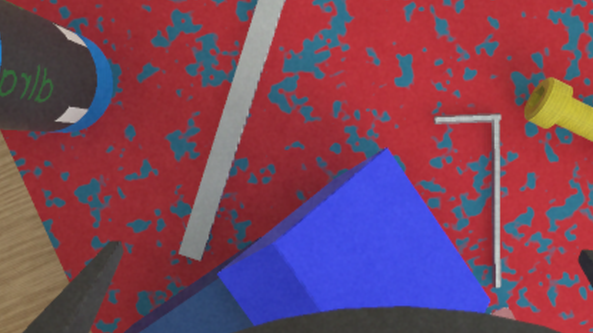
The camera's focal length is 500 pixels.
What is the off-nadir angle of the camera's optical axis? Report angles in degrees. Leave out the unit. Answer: 4
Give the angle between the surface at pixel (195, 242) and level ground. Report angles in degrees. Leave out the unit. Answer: 0
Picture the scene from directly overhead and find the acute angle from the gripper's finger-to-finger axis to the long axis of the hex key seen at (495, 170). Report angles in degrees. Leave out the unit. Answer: 87
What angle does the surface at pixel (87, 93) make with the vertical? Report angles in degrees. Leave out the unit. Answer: 0
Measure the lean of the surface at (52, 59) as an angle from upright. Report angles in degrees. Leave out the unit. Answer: 0
